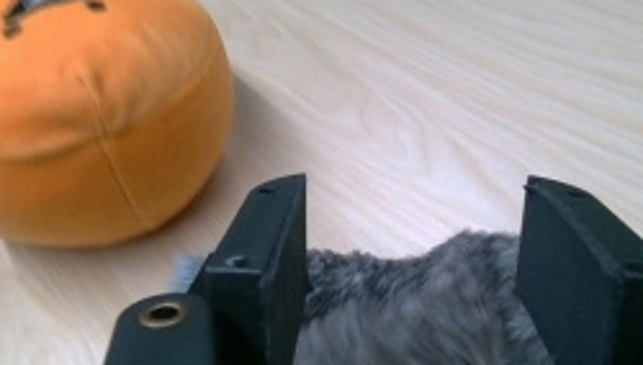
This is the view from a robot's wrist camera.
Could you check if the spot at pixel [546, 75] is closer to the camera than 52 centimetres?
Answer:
Yes.
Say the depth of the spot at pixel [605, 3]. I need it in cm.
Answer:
32.1 centimetres.
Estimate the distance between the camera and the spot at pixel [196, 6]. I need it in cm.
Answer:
22.4 centimetres.
